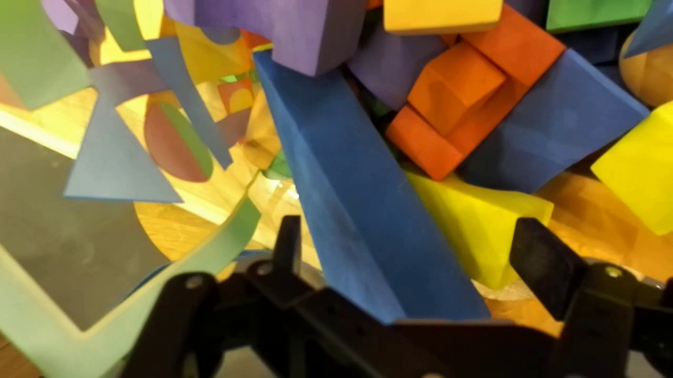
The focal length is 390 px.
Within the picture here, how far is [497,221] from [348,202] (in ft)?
0.22

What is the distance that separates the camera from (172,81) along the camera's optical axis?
16.5 centimetres

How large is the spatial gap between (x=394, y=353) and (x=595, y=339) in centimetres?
4.4

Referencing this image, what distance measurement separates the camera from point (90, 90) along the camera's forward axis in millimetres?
136

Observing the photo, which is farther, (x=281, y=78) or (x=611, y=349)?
(x=281, y=78)

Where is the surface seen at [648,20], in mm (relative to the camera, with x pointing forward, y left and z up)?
(139, -112, 61)

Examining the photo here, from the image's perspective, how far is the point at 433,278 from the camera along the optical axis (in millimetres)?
148

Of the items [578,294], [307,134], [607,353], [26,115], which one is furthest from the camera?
[307,134]

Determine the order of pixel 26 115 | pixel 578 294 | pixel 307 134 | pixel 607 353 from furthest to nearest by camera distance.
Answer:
1. pixel 307 134
2. pixel 26 115
3. pixel 578 294
4. pixel 607 353

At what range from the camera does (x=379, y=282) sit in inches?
5.74

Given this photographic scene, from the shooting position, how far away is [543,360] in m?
0.08

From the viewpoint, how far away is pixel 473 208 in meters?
0.17

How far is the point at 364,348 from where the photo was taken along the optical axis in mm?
78

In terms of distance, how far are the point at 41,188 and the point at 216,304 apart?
2.82 inches

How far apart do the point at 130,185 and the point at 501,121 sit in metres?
0.16

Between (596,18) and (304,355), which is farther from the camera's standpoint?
(596,18)

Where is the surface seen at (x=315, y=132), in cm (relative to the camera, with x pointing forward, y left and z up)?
(16.1, 0.9, 2.4)

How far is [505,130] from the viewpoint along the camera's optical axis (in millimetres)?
178

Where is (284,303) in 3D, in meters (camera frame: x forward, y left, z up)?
(0.095, 0.013, -0.028)

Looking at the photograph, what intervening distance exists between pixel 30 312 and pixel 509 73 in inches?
7.39

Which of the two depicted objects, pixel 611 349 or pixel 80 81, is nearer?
pixel 611 349

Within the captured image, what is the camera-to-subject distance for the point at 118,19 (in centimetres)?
14.6

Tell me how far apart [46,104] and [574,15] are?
194 mm
